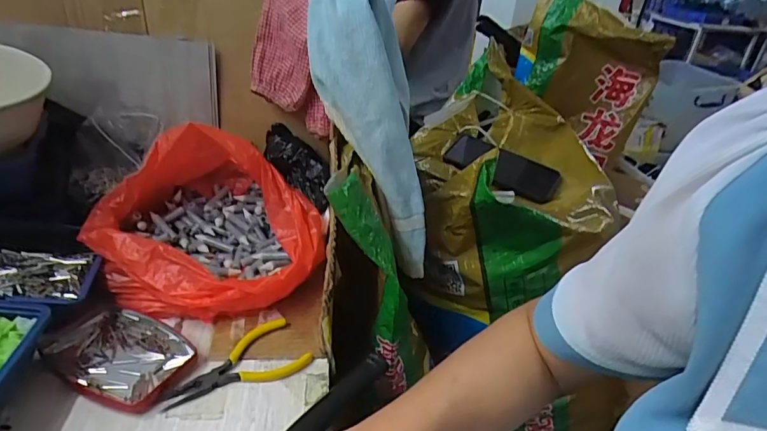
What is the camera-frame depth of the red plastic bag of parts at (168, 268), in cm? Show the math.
Edge pixels: (118, 304), (265, 157)
Real size parallel to the image plane ≈ 22.7 cm
Size in pixels = √((265 − 118)² + (304 − 157)²) = 208 px
Focal length ≈ 470 px
Depth = focal length × real size ÷ size in pixels = 470 × 22.7 ÷ 208 = 51.3 cm
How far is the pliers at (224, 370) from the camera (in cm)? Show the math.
Edge pixels: (161, 412), (313, 355)
Real size parallel to the image plane ≈ 14.3 cm
Size in pixels = √((313 − 161)² + (412 − 355)²) = 162 px
Depth = focal length × real size ÷ size in pixels = 470 × 14.3 ÷ 162 = 41.5 cm
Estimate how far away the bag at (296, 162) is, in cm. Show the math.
Edge pixels: (265, 143), (327, 201)
Real size parallel to the image plane ≈ 11.1 cm
Size in pixels = √((327 − 265)² + (201 − 143)²) = 85 px
Depth = focal length × real size ÷ size in pixels = 470 × 11.1 ÷ 85 = 61.4 cm
